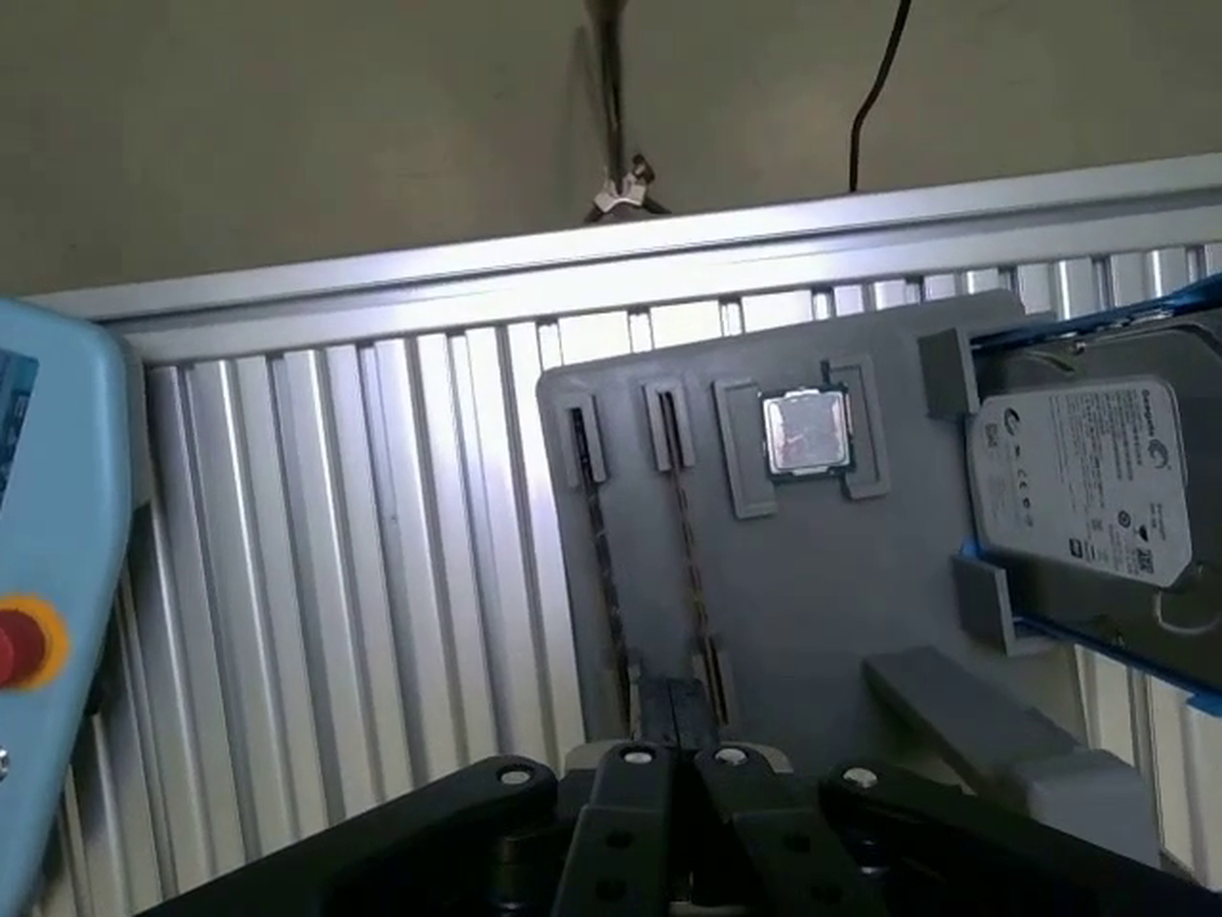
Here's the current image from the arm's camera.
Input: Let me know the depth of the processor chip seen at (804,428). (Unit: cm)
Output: The processor chip seen at (804,428) sits about 30.3 cm away.
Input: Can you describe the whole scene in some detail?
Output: A black gripper reaches in from the bottom over a ridged silver work surface, where a grey fixture holds a square computer processor, thin upright boards in slots and a hard drive in a blue-edged bracket. On the left is part of a light blue control device with a red button ringed in yellow-orange. Beyond the edge of the work surface is a plain, dull grey-brown area with a dark cable.
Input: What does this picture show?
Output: It shows a robot gripper's view of computer parts held in a grey fixture on a ridged work surface, with part of a light blue control device at the left.
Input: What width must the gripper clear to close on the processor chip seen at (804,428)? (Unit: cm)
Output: About 3.4 cm across.
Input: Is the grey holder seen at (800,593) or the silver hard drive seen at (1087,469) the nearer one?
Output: The silver hard drive is closer to the camera.
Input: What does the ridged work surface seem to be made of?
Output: Metal, probably aluminium
